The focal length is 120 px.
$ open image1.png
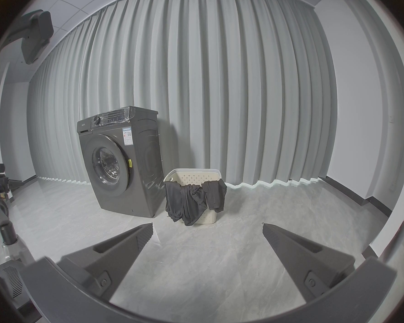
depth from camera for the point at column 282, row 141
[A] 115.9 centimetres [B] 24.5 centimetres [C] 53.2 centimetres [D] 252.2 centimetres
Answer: [A] 115.9 centimetres
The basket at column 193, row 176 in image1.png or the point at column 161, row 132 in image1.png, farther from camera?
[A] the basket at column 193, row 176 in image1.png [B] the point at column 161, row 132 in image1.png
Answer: [B] the point at column 161, row 132 in image1.png
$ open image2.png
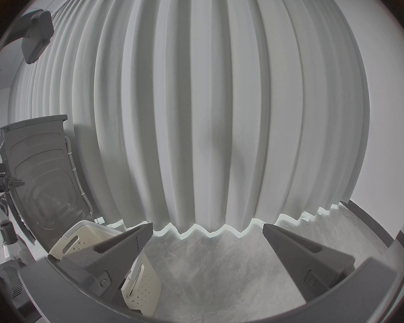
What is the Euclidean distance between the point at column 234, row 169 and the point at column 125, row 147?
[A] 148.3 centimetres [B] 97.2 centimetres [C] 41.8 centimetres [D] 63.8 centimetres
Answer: [D] 63.8 centimetres
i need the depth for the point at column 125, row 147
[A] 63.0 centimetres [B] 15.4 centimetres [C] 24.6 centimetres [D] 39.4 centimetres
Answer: [A] 63.0 centimetres
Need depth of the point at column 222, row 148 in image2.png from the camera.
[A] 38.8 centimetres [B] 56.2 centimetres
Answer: [B] 56.2 centimetres
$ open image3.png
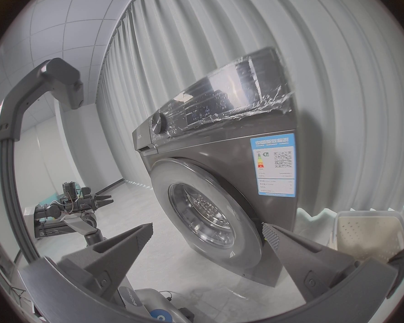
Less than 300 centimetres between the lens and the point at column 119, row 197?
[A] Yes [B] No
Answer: [A] Yes
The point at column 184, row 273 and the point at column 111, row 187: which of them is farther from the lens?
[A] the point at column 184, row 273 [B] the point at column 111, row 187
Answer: [B] the point at column 111, row 187
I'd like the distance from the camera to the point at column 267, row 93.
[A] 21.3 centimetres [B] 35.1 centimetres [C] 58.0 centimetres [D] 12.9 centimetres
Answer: [D] 12.9 centimetres
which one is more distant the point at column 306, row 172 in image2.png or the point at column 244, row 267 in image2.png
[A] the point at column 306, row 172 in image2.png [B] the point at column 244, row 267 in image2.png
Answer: [A] the point at column 306, row 172 in image2.png
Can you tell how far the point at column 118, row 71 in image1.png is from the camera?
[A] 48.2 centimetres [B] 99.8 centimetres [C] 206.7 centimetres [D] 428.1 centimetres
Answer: [B] 99.8 centimetres
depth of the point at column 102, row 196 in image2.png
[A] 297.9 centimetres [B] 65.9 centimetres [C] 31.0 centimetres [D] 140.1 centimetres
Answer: [B] 65.9 centimetres
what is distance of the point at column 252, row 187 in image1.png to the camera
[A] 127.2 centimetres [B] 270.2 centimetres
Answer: [A] 127.2 centimetres
